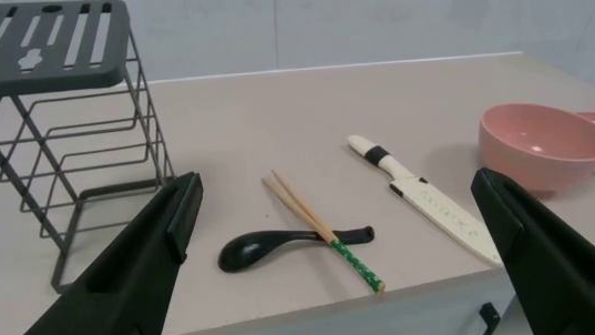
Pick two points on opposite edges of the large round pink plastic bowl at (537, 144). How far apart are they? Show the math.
True span ≈ 14.4 cm
Edge pixels: (482, 117), (592, 172)
Apparent span = √((592 - 482)² + (172 - 117)²) = 123 px
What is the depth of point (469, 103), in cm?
67.2
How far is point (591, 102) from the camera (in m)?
0.69
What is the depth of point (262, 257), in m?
0.37
